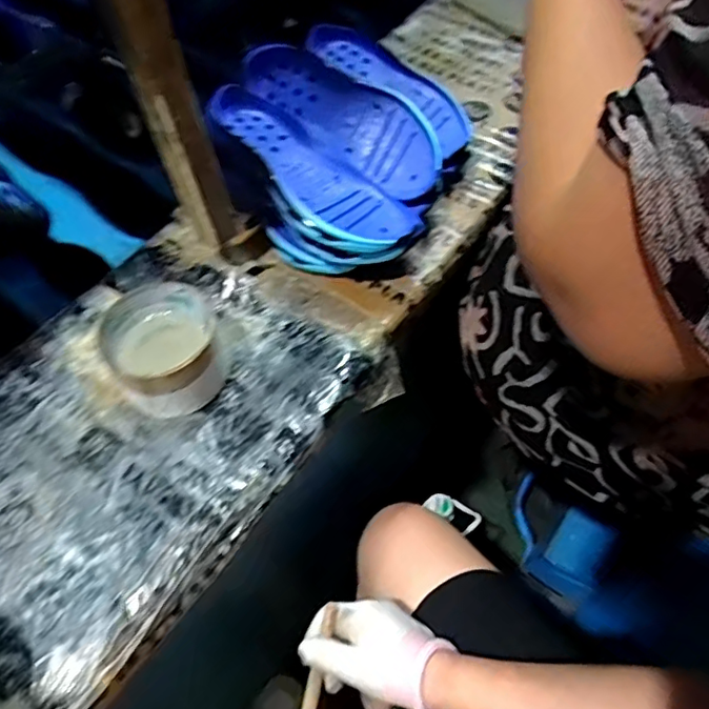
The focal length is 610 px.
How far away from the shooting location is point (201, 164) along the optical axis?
0.41m

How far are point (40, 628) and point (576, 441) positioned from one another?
0.39m

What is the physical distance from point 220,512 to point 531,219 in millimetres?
260

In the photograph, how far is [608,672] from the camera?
38.0 cm

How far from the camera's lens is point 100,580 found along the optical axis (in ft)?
1.22

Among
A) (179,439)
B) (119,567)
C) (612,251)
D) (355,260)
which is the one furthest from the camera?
(355,260)

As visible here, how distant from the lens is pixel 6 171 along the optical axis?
63.1cm

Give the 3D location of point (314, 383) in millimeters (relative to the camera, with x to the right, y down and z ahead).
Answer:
(-29, 21, 438)

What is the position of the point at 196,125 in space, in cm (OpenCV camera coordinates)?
(-10.0, -14.5, 38.6)

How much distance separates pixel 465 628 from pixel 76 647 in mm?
285

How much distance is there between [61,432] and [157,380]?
3.62 inches

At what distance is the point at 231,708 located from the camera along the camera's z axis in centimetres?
78.8

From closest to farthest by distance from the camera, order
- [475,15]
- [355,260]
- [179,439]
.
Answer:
[179,439]
[355,260]
[475,15]

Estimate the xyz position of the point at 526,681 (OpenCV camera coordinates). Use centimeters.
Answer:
(11.3, 21.5, 39.9)

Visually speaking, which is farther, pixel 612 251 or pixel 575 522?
pixel 575 522

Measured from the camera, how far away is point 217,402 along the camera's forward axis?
0.44 m

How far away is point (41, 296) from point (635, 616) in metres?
0.68

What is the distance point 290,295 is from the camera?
1.638ft

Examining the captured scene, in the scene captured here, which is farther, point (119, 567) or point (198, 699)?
point (198, 699)

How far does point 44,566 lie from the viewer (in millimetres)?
380

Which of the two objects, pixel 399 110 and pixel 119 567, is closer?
pixel 119 567

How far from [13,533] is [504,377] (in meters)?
0.38

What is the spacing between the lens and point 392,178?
1.624ft
